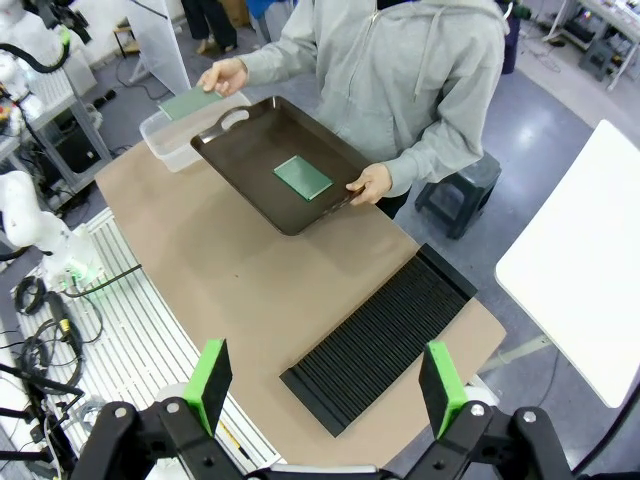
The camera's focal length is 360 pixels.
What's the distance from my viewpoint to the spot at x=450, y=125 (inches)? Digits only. 29.5
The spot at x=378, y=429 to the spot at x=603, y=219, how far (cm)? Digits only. 100.8
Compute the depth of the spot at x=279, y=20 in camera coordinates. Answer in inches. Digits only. 82.3
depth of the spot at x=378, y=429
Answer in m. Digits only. 0.712
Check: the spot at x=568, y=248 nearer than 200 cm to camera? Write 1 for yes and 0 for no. 1
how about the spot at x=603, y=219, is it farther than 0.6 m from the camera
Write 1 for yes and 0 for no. 1
